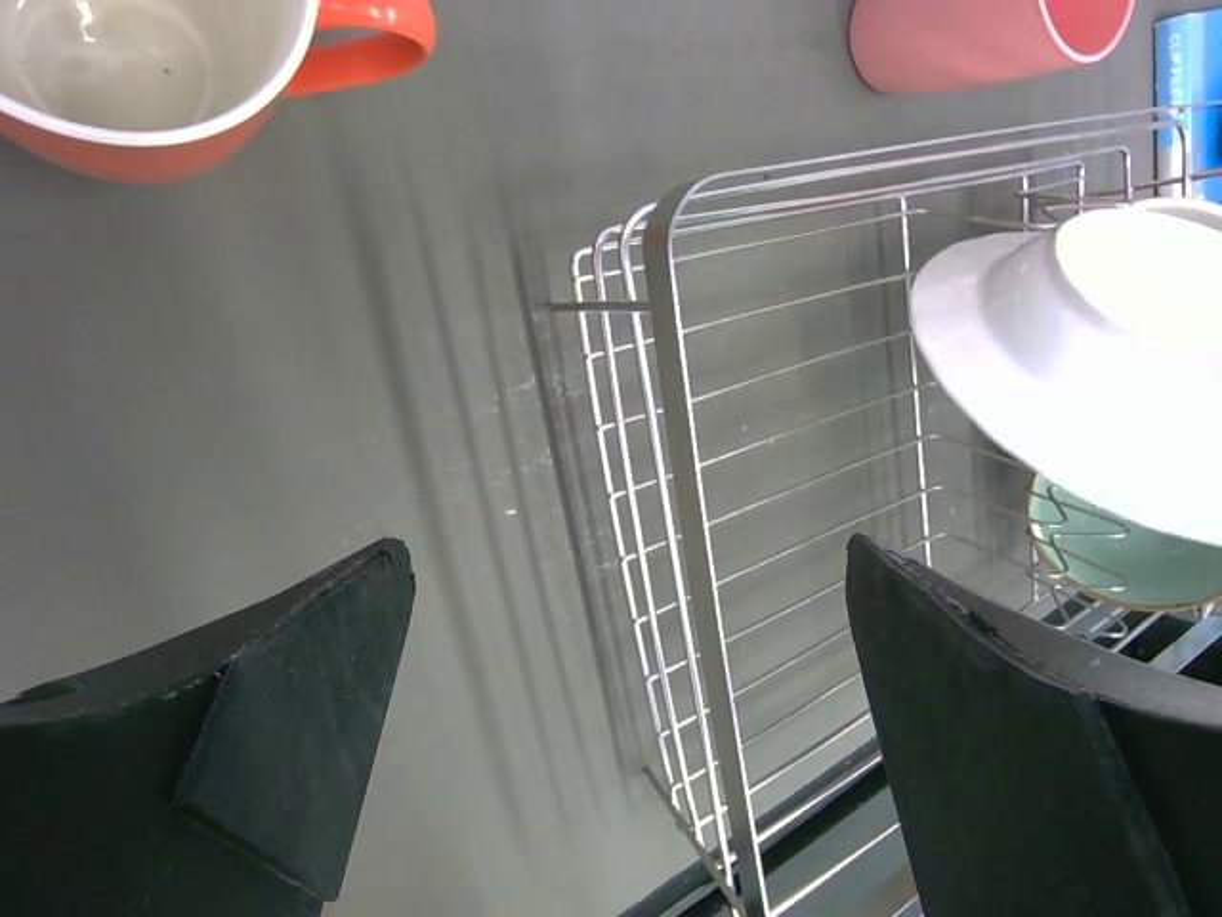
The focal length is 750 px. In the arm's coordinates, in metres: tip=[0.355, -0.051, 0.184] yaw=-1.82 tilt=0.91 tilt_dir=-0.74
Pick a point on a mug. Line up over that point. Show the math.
Mug: at (913, 46)
Going straight down, the gripper lands at: (410, 472)
Gap right in the image ≈ 0.230 m
Gap up in the image ≈ 0.191 m
Image right, in the arm's axes = (cos(yaw), sin(yaw)) = (cos(-1.82), sin(-1.82)) = (-0.247, -0.969)
Image up, in the arm's axes = (-sin(yaw), cos(yaw)) = (0.969, -0.247)
Move = gap right × image right + gap up × image up = 0.230 × (-0.247, -0.969) + 0.191 × (0.969, -0.247) = (0.128, -0.270) m
Target = tip + move = (0.355, -0.051) + (0.128, -0.270) = (0.483, -0.321) m
Length of the move = √(0.128² + (-0.270)²) = 0.299 m
Lined up already (within 0.02 m)? 0.299 ≥ 0.02, so no
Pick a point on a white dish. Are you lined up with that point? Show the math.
White dish: at (1072, 339)
Going straight down, the gripper lands at: (410, 472)
Gap right in the image ≈ 0.246 m
Gap up in the image ≈ 0.051 m
Image right, in the arm's axes = (cos(yaw), sin(yaw)) = (cos(-1.82), sin(-1.82)) = (-0.247, -0.969)
Image up, in the arm's axes = (-sin(yaw), cos(yaw)) = (0.969, -0.247)
Move = gap right × image right + gap up × image up = 0.246 × (-0.247, -0.969) + 0.051 × (0.969, -0.247) = (-0.011, -0.251) m
Target = tip + move = (0.355, -0.051) + (-0.011, -0.251) = (0.344, -0.302) m
Length of the move = √((-0.011)² + (-0.251)²) = 0.251 m
Lined up (within 0.02 m)? 0.251 ≥ 0.02, so no
